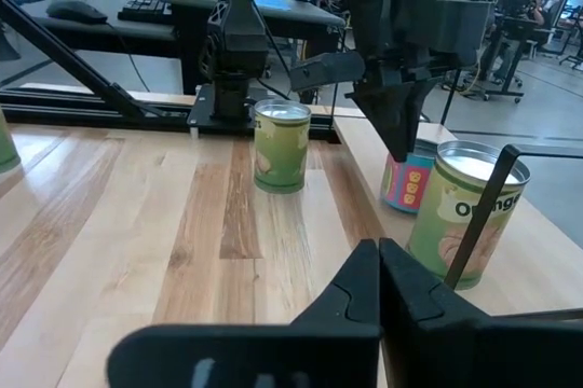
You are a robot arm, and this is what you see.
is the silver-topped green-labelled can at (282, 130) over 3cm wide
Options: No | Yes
Yes
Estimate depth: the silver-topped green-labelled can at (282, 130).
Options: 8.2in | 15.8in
15.8in
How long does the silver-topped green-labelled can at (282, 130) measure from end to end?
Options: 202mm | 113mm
113mm
